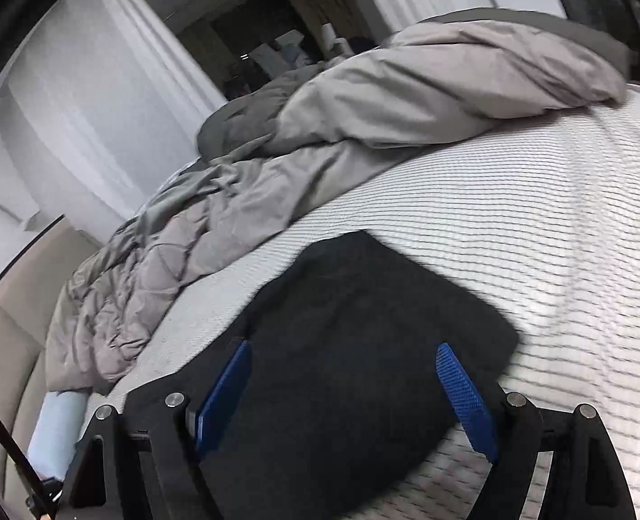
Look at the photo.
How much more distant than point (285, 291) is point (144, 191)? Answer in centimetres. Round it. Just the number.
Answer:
143
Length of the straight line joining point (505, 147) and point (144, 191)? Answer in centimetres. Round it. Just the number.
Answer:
222
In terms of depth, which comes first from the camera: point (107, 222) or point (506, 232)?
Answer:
point (506, 232)
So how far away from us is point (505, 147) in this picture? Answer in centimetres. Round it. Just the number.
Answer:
30
